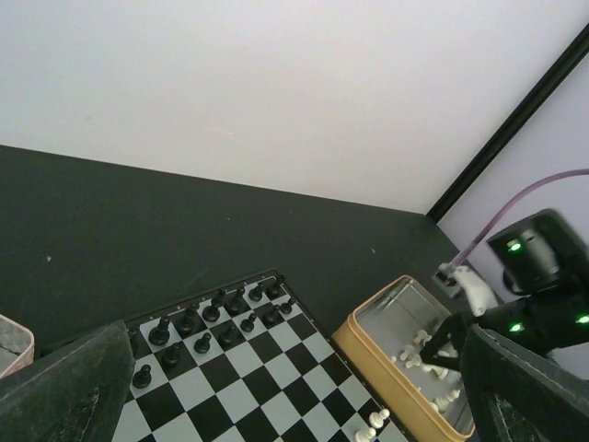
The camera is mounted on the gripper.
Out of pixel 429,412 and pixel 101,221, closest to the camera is pixel 429,412.
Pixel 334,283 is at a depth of 565 mm.
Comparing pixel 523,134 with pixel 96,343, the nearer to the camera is pixel 96,343.
